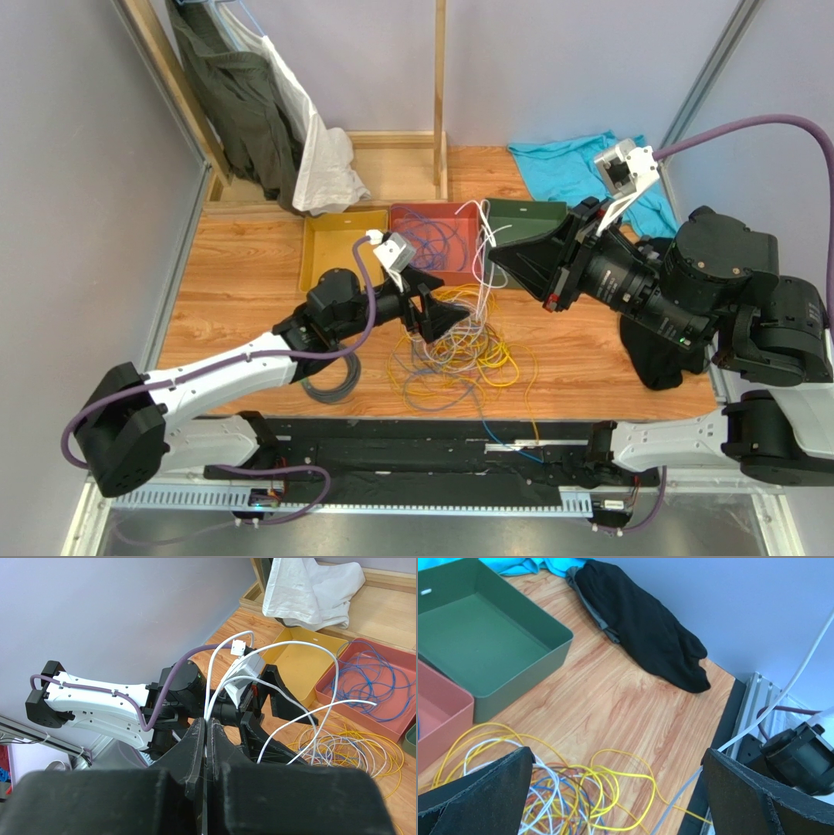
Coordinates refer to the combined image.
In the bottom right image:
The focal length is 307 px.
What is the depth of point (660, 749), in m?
0.464
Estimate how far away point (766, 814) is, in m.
0.087
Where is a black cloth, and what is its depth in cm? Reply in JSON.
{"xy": [645, 618], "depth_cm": 56.1}
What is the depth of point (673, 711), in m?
0.521
